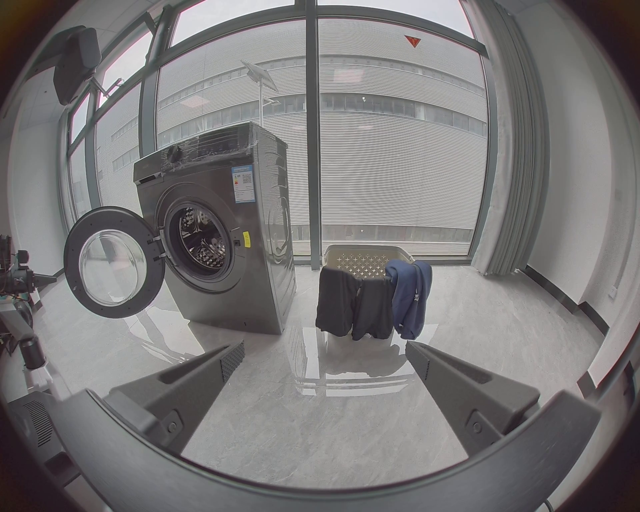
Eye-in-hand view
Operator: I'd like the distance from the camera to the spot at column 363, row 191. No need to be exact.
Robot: Approx. 121 cm.
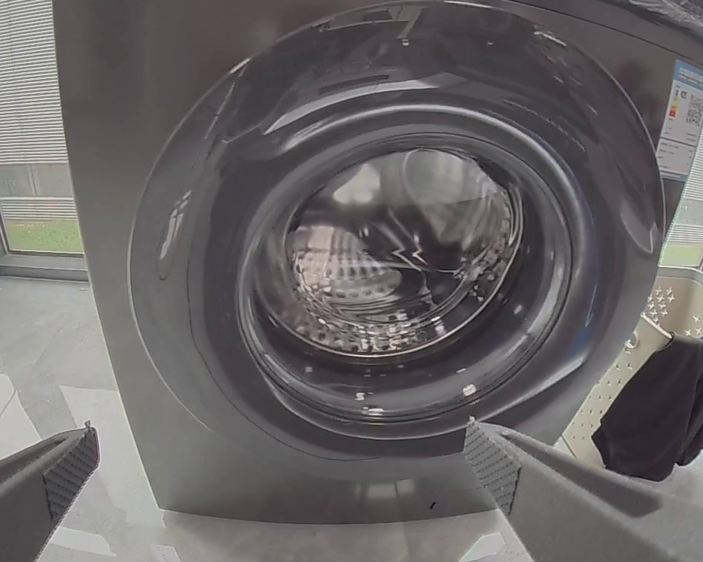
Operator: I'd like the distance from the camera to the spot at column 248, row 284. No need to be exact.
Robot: Approx. 33 cm.
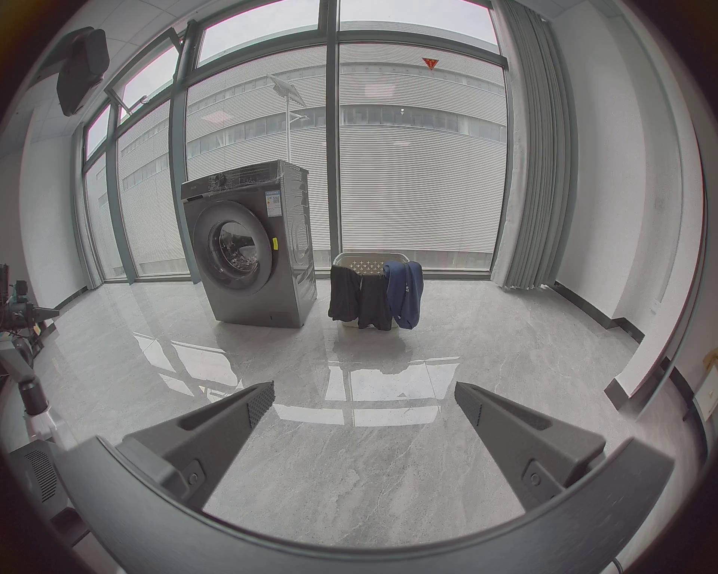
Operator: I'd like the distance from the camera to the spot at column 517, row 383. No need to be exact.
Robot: Approx. 64 cm.
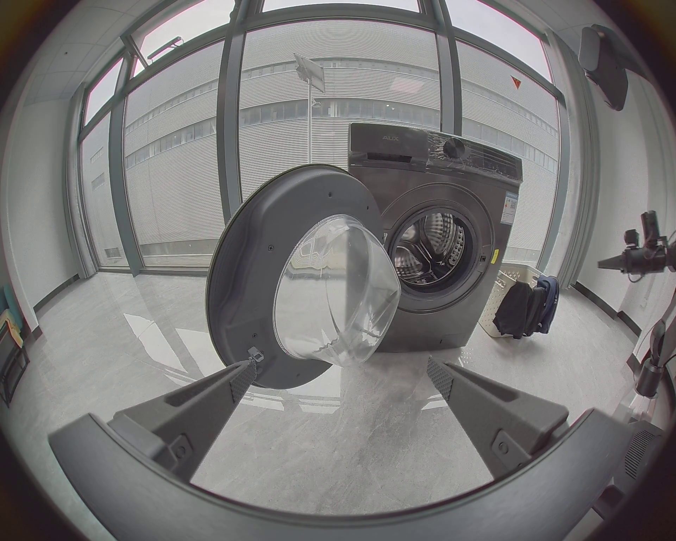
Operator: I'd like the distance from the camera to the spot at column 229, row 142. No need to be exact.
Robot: Approx. 94 cm.
